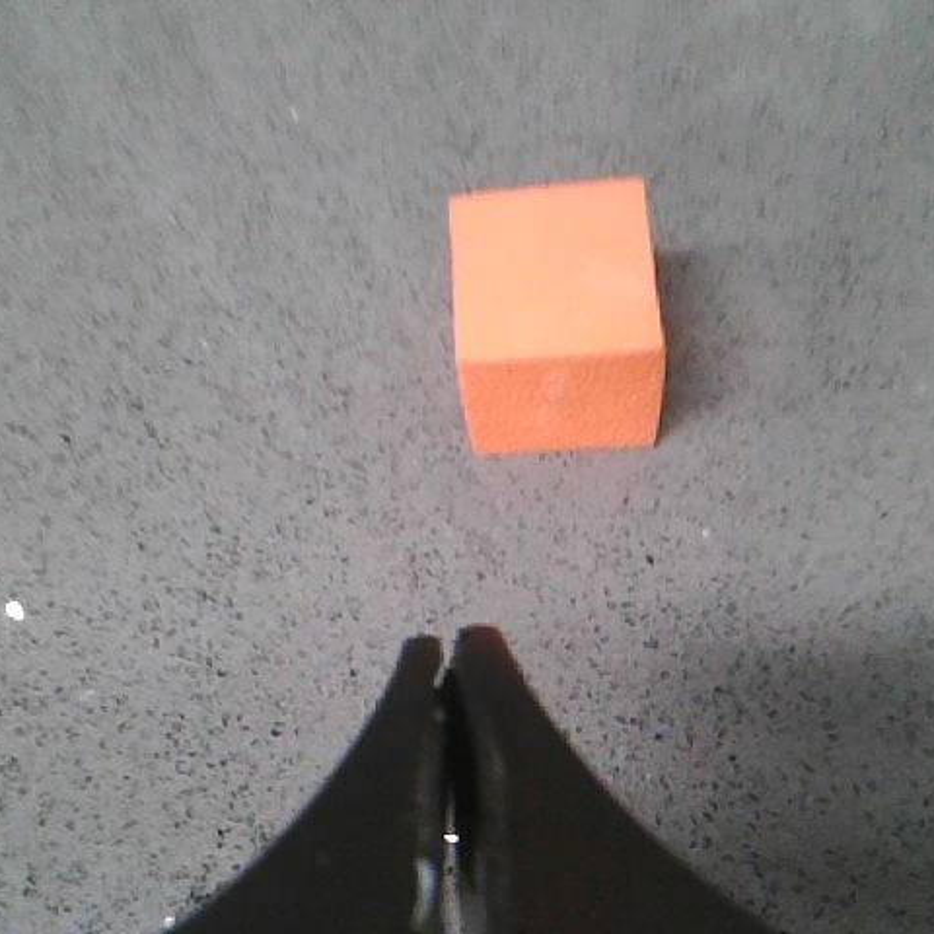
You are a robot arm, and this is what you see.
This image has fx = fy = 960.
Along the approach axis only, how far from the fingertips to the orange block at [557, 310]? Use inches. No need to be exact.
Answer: Measured along the approach axis, the fingertips are short of the orange block at [557, 310] by 7 in.
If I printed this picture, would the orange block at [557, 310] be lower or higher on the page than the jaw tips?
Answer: In the picture, the orange block at [557, 310] appears higher than the jaw tips.
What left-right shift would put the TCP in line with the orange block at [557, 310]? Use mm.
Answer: In the left-right direction, the orange block at [557, 310] is displaced from the claw by 26 mm right.
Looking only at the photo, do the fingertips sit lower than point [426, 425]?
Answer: Yes.
